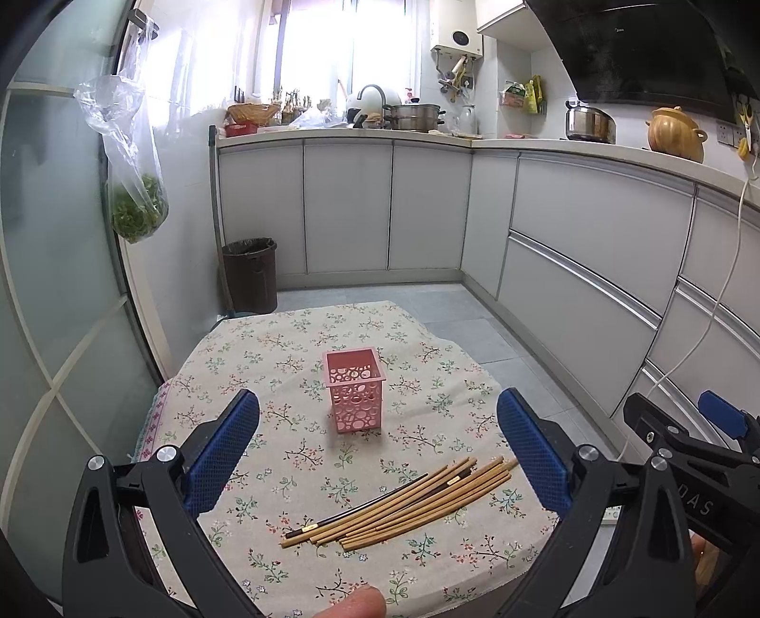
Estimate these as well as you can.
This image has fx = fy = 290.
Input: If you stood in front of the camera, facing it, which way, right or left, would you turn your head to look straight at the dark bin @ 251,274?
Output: Right
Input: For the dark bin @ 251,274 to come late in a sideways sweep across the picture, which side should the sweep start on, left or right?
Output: Right
